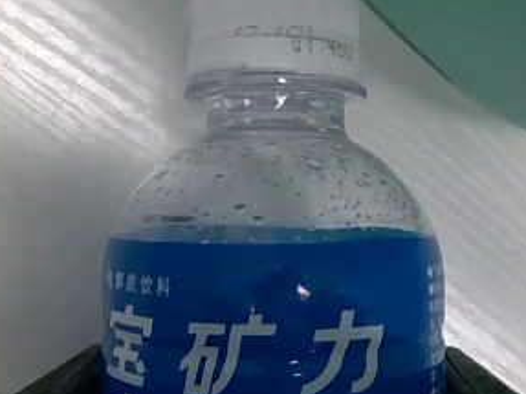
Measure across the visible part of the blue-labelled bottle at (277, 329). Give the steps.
Real size ≈ 5.4 cm
Endpoints: (105, 328), (442, 331)
Size in the image = √((442 − 105)² + (331 − 328)²) = 337 px
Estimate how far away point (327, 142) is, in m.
0.118
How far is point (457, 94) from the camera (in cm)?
18.0
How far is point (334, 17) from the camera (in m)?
0.118
